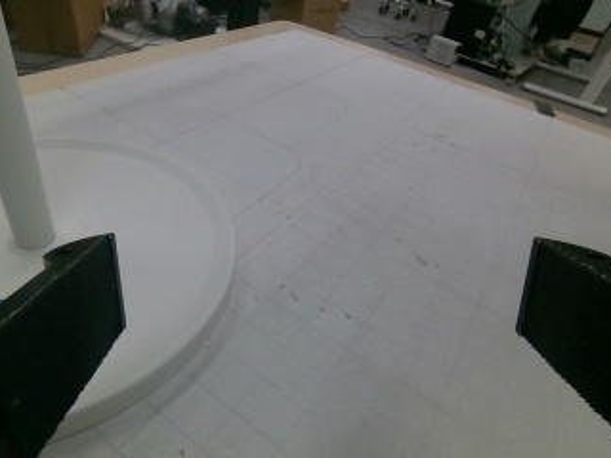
Checking: how far is the surface at (107, 84) from my camera right now? Answer in inches. Reply in plain English. That's 15.2 in.
I wonder if the surface at (392, 75) is further away from the camera than the surface at (562, 174). Yes or no? yes
Let me know the depth of the surface at (442, 277). Answer in inches. Reply in plain English. Close to 10.3 in.
Estimate the camera's range to the surface at (58, 390). Answer in inches. Reply in plain English. Estimated at 2.7 in.
